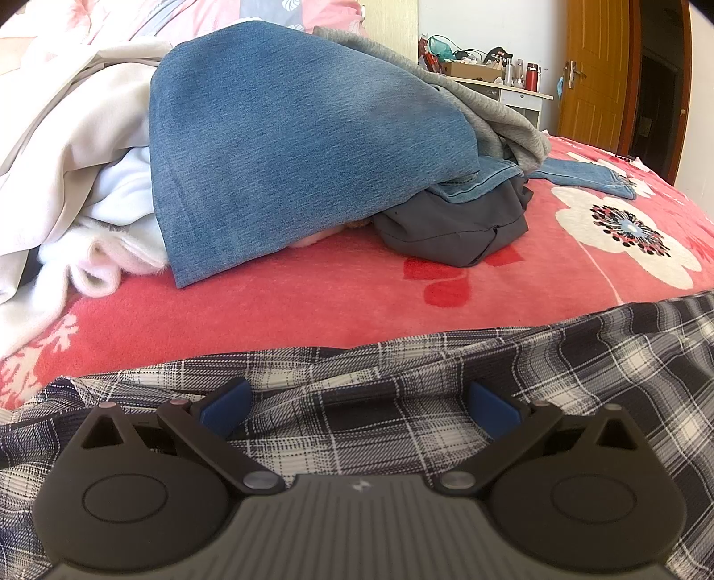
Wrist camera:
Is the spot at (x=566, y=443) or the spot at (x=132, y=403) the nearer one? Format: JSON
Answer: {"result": "spot at (x=566, y=443)"}
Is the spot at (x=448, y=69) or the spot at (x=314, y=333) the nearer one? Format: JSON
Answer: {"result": "spot at (x=314, y=333)"}
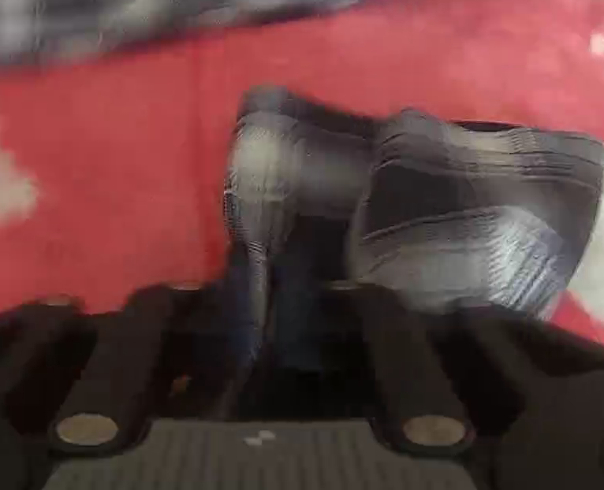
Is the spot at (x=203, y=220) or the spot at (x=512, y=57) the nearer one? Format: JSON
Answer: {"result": "spot at (x=203, y=220)"}
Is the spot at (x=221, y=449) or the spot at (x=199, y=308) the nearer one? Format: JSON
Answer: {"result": "spot at (x=221, y=449)"}
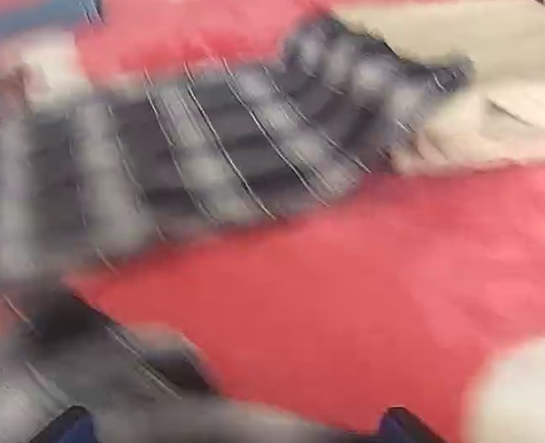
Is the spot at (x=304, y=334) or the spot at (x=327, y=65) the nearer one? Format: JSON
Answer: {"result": "spot at (x=304, y=334)"}
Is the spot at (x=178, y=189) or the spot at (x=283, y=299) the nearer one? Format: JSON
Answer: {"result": "spot at (x=283, y=299)"}
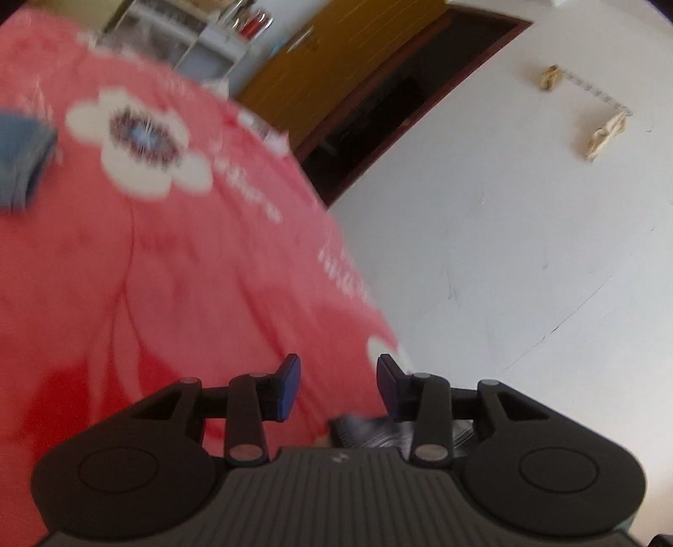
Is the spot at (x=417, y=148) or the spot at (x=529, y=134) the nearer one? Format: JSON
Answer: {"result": "spot at (x=529, y=134)"}
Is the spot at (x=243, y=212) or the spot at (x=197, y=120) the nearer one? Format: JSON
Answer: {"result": "spot at (x=243, y=212)"}
